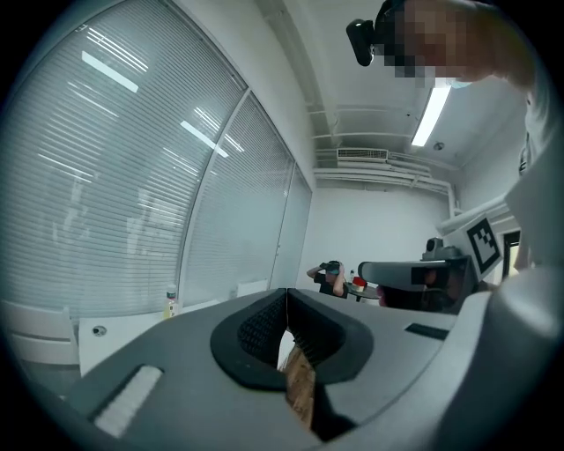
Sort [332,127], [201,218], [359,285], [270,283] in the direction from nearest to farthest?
[201,218]
[270,283]
[359,285]
[332,127]

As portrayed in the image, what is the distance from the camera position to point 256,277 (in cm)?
128.8

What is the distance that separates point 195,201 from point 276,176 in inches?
38.45

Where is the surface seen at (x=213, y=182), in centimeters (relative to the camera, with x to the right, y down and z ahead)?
(-43.9, -26.8, 76.9)

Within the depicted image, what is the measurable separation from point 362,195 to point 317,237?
1.39 metres

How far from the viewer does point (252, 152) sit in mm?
1050

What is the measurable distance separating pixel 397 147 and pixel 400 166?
1.701ft

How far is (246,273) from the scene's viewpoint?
115.0 centimetres

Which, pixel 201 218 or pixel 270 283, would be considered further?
pixel 270 283

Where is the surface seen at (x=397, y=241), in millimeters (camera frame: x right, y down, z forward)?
(2356, 349, 2219)

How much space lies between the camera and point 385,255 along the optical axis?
2228mm

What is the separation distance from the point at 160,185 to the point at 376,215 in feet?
10.65

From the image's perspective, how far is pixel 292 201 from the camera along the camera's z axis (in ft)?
6.22

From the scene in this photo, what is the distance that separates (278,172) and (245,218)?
72.1 cm

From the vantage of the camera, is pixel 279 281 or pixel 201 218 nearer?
pixel 201 218

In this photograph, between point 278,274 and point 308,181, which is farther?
point 308,181

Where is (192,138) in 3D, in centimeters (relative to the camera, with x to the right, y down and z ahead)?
(-50.2, -48.1, 57.9)

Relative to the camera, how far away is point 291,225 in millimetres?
1949

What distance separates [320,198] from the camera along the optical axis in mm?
2882

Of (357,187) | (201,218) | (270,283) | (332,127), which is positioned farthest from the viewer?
(357,187)

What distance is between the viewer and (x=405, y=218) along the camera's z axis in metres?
2.27

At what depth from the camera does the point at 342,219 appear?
8.660 feet

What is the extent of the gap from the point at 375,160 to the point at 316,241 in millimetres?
1935
